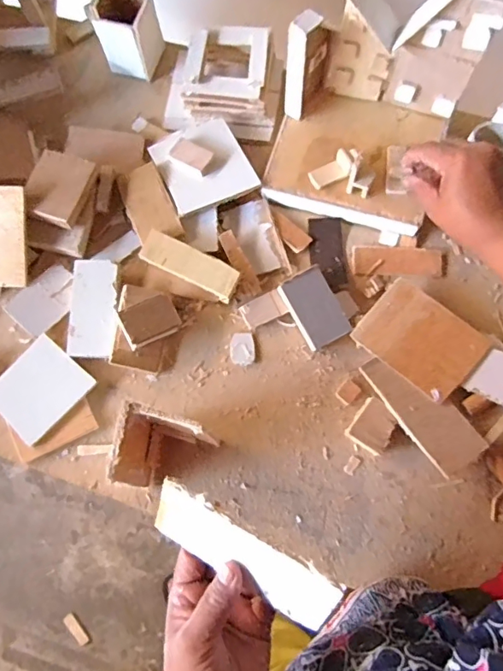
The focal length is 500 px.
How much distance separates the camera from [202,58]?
57.2 cm

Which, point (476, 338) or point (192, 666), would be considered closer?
point (192, 666)

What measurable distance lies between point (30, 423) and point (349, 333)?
1.084ft

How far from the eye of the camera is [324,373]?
502 millimetres

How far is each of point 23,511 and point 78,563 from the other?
0.656 ft

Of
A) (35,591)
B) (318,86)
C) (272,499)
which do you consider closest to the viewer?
(272,499)

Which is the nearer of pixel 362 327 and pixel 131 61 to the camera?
pixel 362 327

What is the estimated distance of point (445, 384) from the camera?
0.486 metres

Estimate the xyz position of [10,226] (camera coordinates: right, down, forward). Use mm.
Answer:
(-251, -113, 513)

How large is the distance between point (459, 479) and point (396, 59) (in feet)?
1.385

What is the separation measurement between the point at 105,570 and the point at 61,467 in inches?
33.41

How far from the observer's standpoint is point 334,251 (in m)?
0.549

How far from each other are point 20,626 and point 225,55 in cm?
128.2

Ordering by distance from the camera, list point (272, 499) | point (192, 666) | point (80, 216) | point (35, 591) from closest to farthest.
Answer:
point (192, 666) → point (272, 499) → point (80, 216) → point (35, 591)

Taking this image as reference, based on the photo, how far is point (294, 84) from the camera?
53.5 centimetres

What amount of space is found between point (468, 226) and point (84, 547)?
1147 millimetres

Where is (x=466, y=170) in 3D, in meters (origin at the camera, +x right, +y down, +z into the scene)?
(0.189, -0.144, 0.453)

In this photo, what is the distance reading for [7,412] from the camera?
479mm

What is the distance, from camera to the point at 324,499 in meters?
0.464

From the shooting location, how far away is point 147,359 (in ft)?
1.625

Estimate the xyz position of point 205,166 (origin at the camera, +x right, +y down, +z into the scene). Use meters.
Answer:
(-0.050, -0.182, 0.545)

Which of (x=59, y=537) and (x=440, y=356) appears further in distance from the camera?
(x=59, y=537)

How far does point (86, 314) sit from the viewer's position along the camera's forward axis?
1.644 ft
